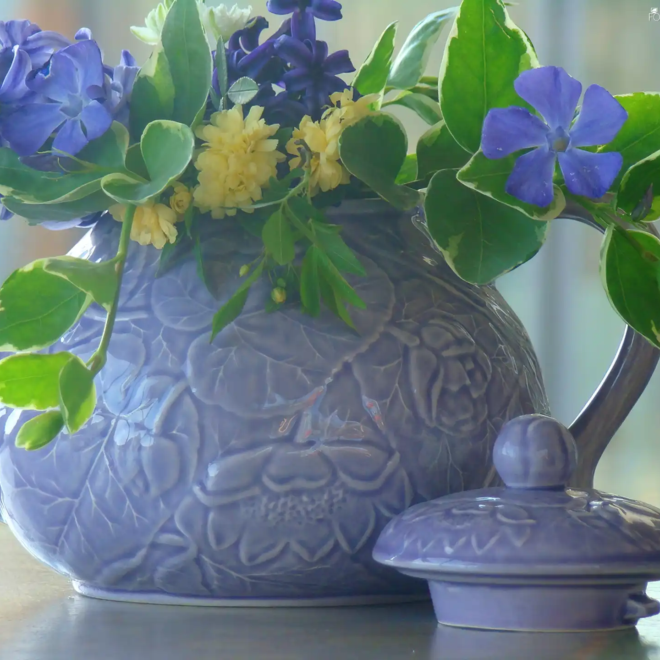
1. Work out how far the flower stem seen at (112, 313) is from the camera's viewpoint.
44.7 centimeters
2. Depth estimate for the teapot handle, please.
51.1 centimeters
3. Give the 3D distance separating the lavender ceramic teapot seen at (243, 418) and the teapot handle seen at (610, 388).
12.9 centimeters
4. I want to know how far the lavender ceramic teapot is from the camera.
45.9 centimeters
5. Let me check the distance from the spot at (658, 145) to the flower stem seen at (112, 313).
16.8 centimeters
